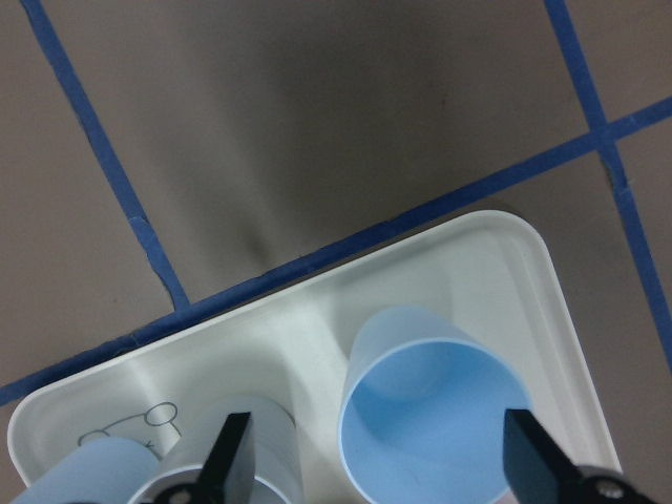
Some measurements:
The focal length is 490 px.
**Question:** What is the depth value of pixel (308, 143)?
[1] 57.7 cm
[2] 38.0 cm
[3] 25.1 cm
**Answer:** [3]

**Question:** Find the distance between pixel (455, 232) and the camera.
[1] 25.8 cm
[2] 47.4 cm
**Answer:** [1]

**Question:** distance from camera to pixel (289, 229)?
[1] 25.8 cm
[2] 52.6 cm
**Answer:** [1]

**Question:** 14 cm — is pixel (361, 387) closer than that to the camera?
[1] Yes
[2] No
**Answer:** [2]

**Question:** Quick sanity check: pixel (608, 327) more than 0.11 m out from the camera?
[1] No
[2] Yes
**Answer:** [2]

